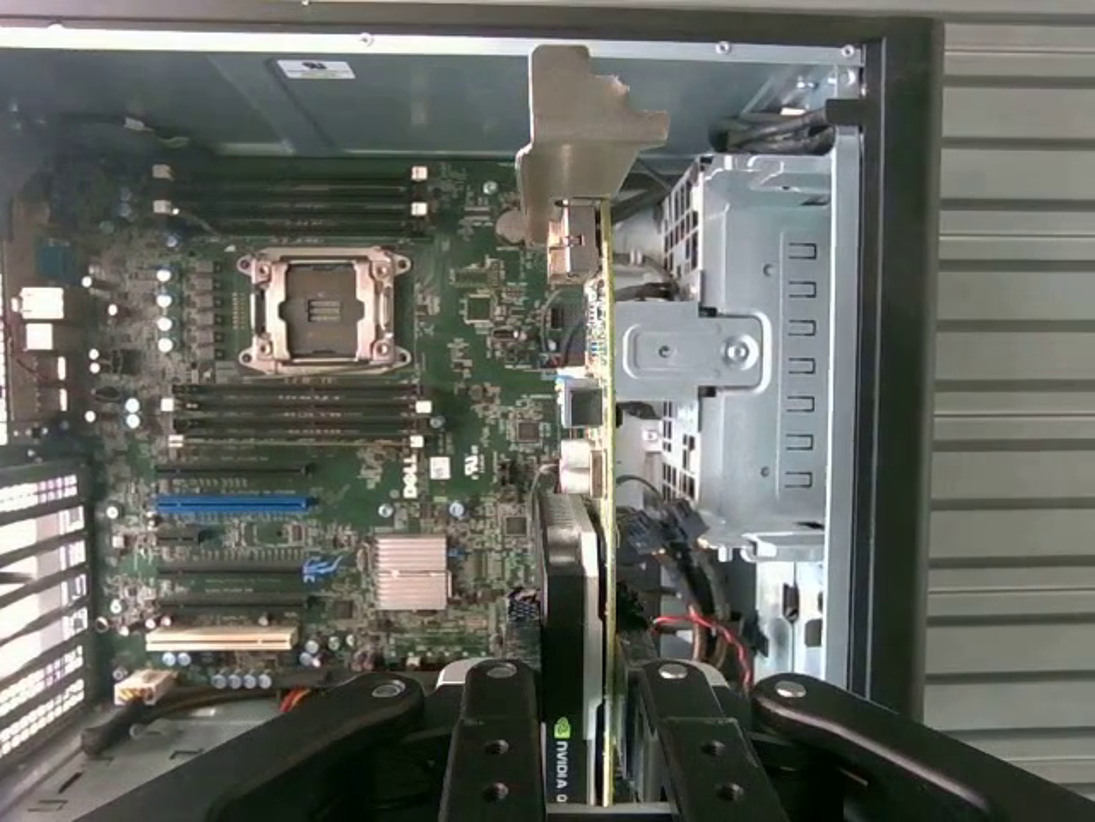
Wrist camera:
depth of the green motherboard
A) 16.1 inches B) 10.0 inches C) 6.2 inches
A)

